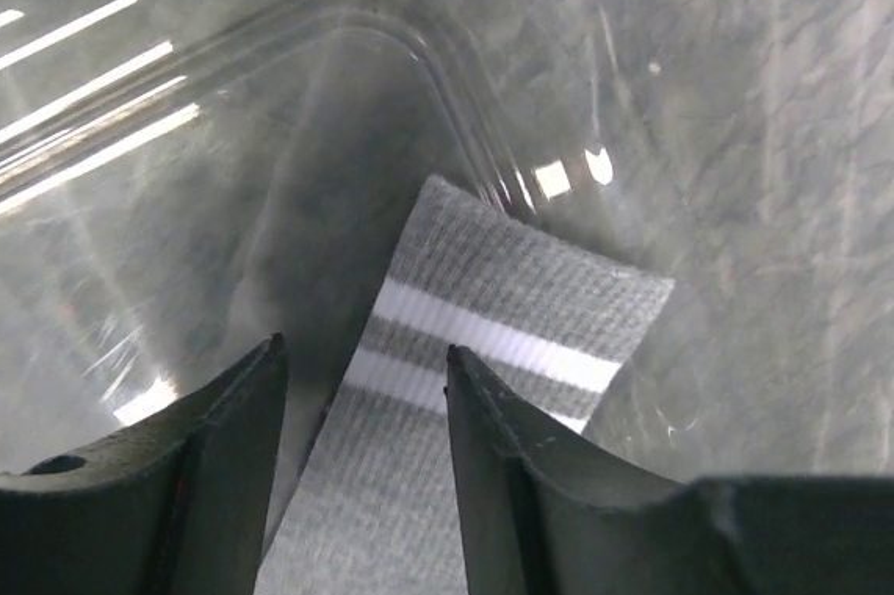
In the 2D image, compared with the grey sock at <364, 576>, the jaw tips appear higher.
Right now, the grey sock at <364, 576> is 0.080 m from the gripper tips.
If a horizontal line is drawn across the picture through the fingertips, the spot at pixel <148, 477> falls below it.
